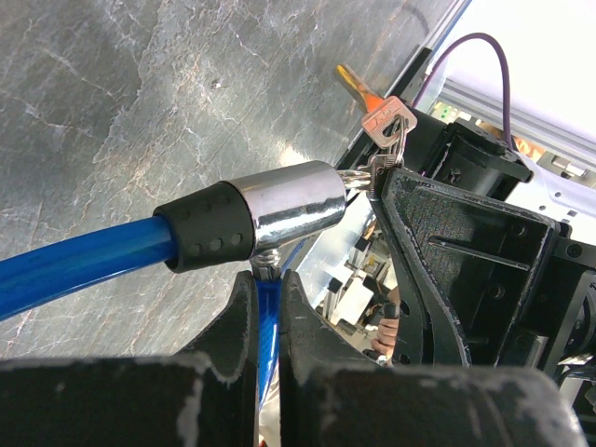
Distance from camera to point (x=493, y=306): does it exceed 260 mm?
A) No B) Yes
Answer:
A)
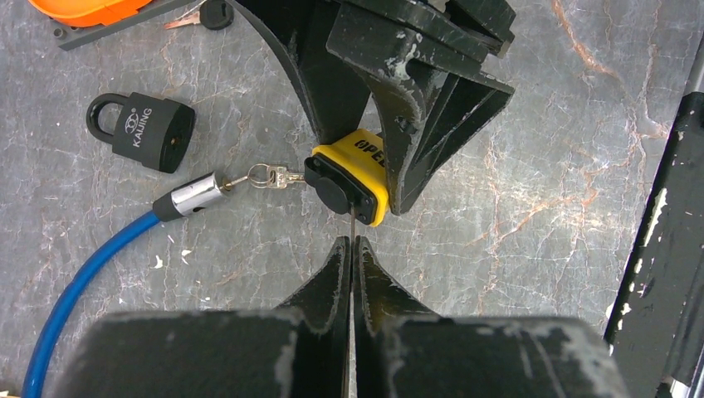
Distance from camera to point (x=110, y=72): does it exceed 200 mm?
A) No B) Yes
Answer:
B)
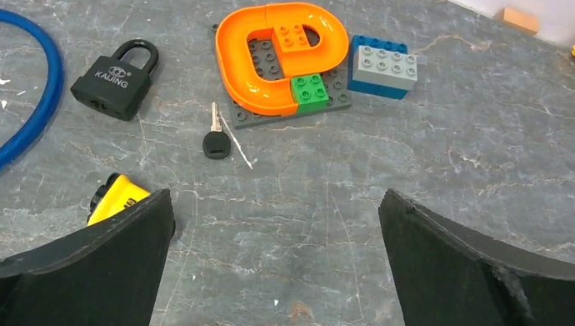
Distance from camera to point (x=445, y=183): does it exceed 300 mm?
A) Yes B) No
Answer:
A)
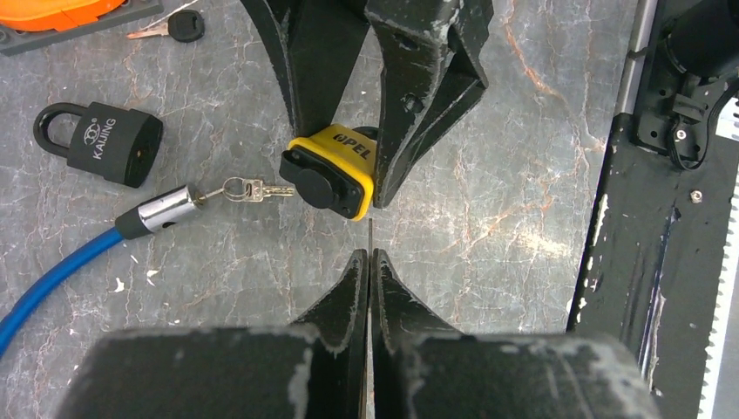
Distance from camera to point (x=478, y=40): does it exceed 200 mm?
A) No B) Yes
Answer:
A)
